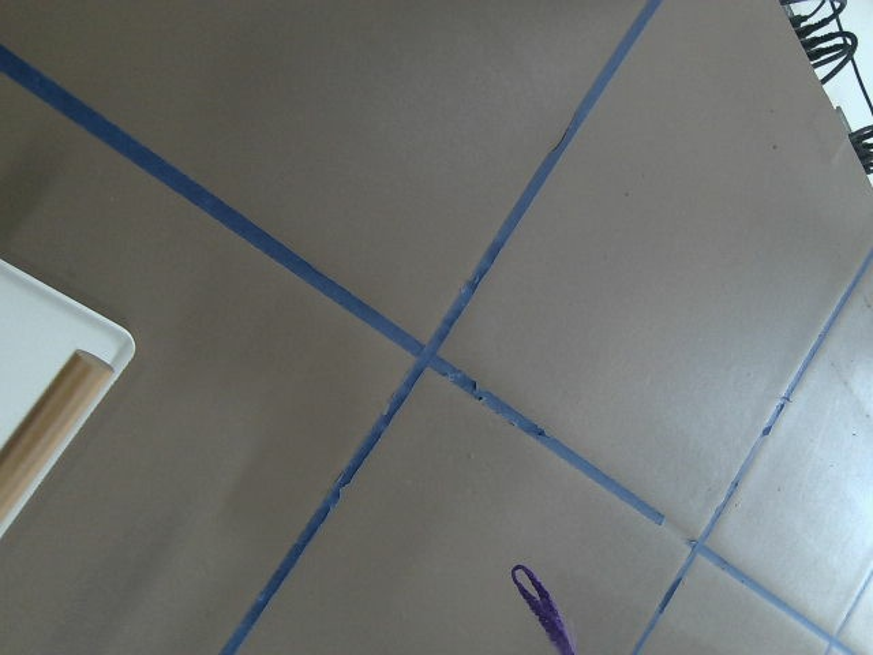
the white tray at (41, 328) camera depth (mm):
305
